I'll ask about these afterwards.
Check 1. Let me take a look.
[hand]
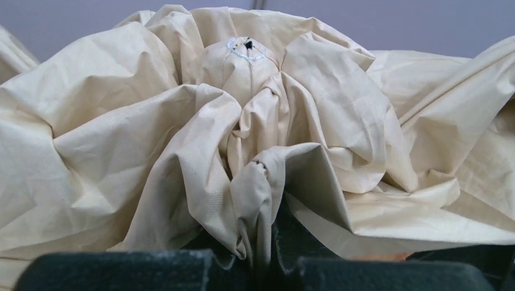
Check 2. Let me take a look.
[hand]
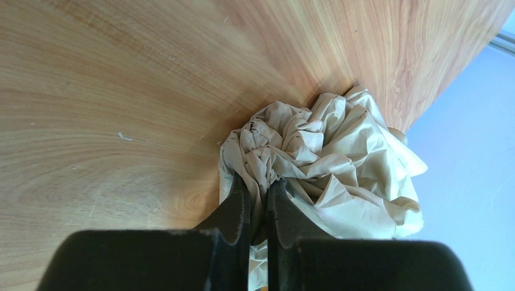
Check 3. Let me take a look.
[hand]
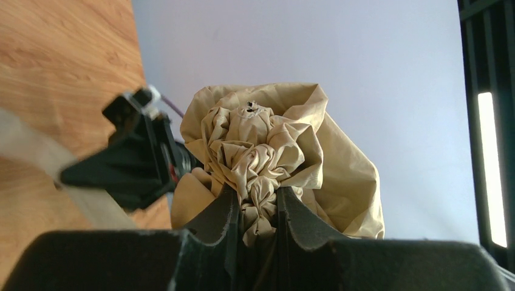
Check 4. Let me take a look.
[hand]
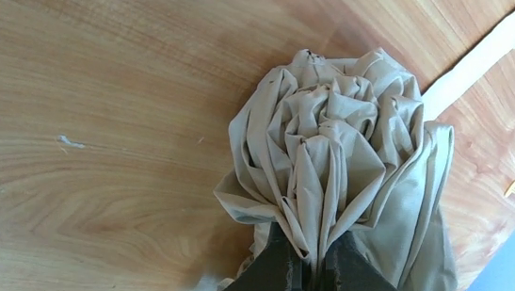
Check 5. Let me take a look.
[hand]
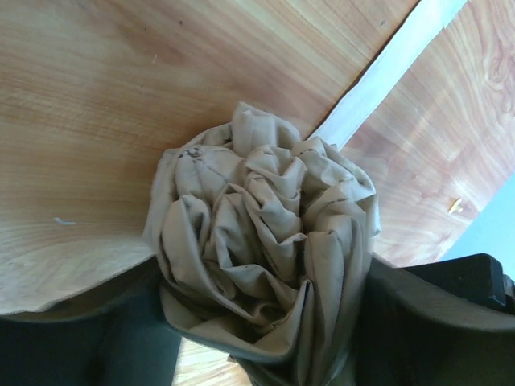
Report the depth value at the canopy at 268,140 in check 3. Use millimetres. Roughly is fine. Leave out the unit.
116

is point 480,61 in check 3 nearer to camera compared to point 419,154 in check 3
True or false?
False.

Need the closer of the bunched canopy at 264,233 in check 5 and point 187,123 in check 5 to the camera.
bunched canopy at 264,233 in check 5

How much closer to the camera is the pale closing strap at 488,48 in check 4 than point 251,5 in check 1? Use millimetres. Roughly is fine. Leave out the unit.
645

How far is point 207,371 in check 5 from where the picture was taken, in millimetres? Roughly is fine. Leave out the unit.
85

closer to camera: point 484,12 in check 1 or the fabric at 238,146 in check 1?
fabric at 238,146 in check 1

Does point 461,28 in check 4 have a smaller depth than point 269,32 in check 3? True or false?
True.

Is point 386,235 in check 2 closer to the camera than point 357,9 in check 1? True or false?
True.

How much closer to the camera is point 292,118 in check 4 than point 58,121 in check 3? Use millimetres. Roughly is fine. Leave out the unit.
224

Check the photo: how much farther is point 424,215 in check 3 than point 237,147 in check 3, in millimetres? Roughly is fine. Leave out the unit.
657

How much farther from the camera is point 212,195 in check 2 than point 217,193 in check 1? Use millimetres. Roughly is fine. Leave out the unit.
99

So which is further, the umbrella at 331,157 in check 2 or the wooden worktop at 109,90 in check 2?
umbrella

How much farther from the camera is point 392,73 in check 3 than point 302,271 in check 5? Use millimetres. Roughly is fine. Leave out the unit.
658

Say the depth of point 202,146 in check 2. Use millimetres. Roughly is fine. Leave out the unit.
134

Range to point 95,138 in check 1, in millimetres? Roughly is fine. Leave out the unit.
92

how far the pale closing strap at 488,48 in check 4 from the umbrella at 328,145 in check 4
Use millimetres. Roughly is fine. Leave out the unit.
160

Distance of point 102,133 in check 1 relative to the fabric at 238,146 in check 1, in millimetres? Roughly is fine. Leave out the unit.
40

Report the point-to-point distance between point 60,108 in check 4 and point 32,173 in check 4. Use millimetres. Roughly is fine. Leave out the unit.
20

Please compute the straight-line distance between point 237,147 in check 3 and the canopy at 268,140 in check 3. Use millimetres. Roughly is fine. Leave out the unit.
14

